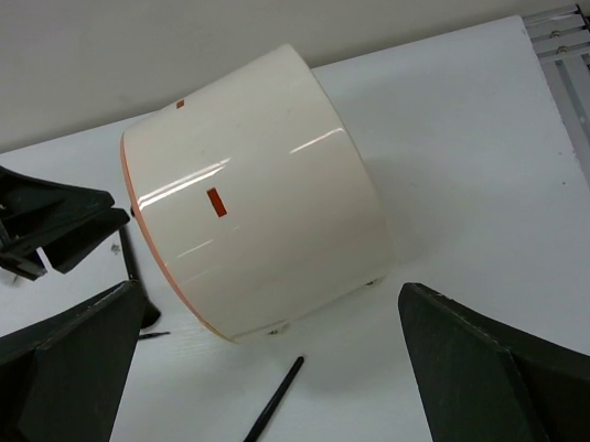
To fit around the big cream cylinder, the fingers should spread 16.5 centimeters.
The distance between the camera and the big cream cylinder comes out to 31.3 centimeters.
